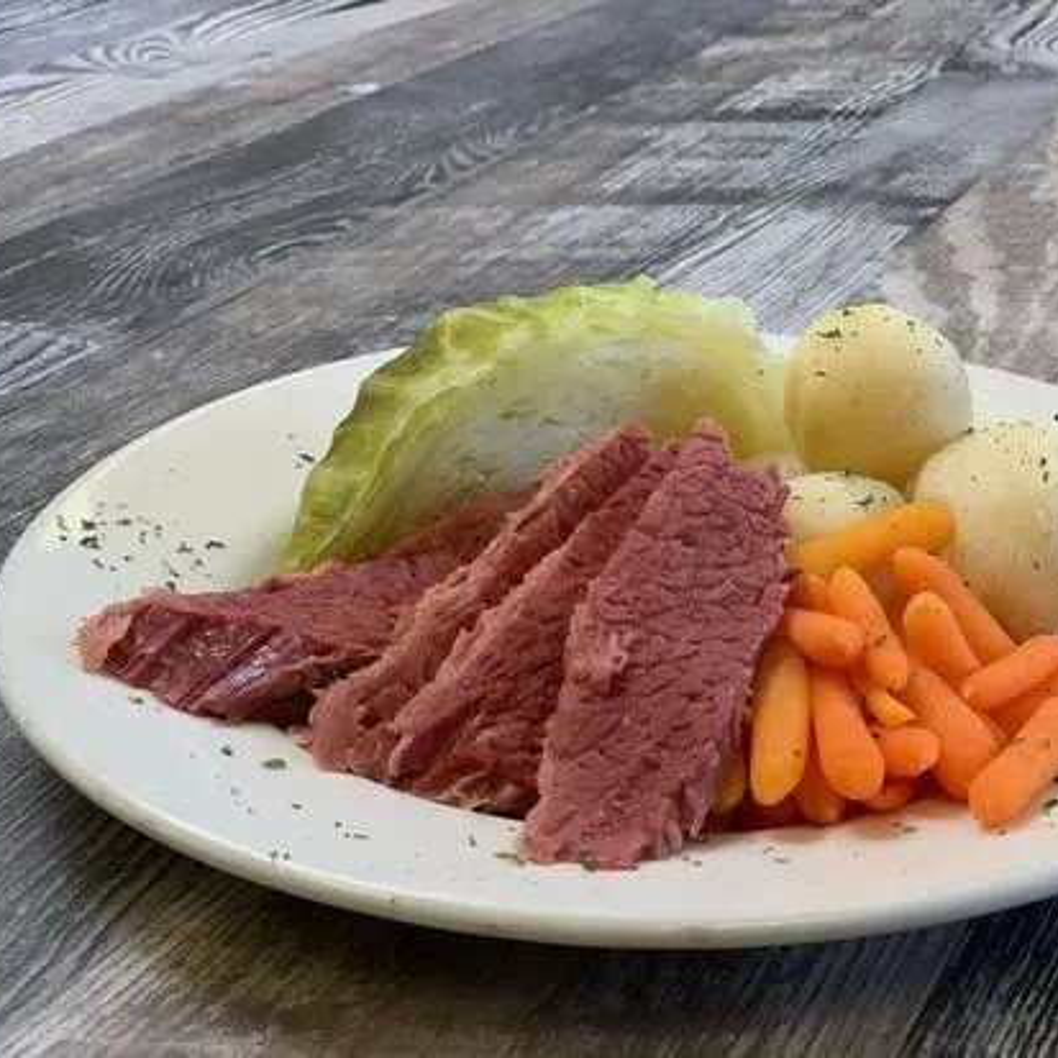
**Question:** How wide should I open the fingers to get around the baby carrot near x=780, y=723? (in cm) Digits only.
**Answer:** 1.2

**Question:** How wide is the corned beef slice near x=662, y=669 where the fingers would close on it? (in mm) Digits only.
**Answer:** 39

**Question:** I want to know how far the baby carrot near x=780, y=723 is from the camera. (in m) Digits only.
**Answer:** 0.654

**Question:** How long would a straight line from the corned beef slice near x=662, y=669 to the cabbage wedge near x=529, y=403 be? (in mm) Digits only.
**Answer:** 137

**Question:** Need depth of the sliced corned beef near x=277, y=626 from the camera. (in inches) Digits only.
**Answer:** 27.3

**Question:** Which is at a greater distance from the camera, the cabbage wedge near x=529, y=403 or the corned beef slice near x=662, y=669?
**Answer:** cabbage wedge

